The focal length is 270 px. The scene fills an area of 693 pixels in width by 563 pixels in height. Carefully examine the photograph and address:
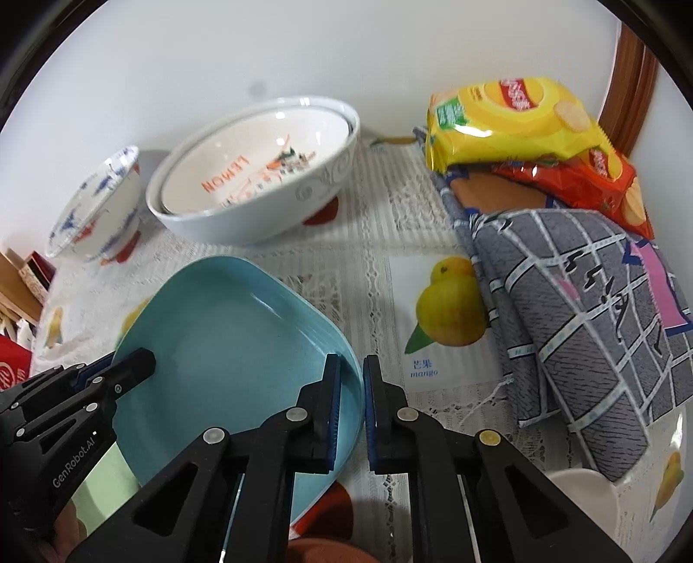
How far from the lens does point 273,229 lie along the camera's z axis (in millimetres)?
177

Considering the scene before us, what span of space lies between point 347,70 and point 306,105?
0.07 meters

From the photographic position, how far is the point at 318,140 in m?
0.23

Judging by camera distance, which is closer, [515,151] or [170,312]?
[170,312]

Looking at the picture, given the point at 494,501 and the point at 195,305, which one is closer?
the point at 494,501

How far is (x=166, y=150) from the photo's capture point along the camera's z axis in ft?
0.85

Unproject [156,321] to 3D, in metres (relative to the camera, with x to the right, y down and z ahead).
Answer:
(-0.122, 0.016, 0.133)

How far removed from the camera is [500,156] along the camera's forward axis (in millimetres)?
185

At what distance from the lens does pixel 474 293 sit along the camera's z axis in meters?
0.17

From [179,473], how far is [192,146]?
29.4 cm

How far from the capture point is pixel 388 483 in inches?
4.78

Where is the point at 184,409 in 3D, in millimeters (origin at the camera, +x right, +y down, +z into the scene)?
(-106, 72, 133)

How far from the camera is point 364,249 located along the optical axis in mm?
197

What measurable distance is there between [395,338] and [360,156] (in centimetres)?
20.4

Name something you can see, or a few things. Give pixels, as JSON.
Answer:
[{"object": "folded grey cloth", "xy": [585, 312]}]

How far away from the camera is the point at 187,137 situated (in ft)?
0.84

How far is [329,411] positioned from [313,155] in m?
0.24

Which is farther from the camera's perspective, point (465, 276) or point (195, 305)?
point (465, 276)
